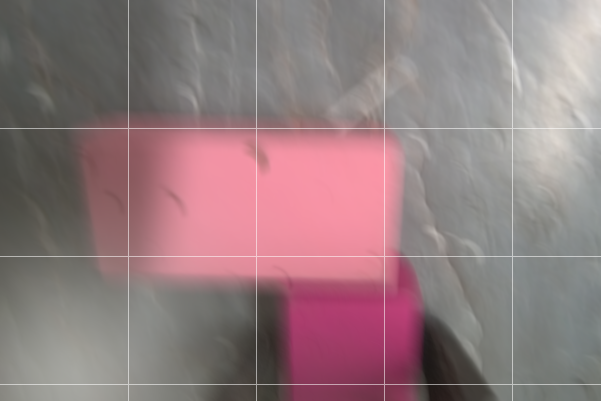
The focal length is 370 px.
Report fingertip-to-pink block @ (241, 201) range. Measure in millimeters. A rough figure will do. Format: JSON {"estimate_mm": 51}
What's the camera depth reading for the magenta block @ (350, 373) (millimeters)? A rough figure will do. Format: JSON {"estimate_mm": 79}
